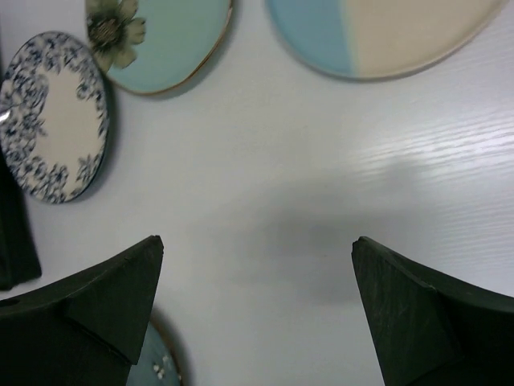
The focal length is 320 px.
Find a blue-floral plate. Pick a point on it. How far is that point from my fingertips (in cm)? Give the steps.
Where the fingertips would meet: at (256, 242), depth ≈ 14.9 cm
Blue-floral plate: at (53, 116), depth ≈ 42.1 cm
Ahead = object depth - fingertip depth = 42.1 - 14.9 = 27.2 cm
Right of the fingertips ≈ -27.9 cm
Down from the fingertips ≈ -13.0 cm
Total distance = √(ahead² + right² + down²) = √(27.2² + (-27.9)² + (-13.0)²) = 41.1 cm
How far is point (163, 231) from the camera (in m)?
0.37
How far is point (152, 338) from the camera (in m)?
0.37
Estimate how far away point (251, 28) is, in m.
0.31
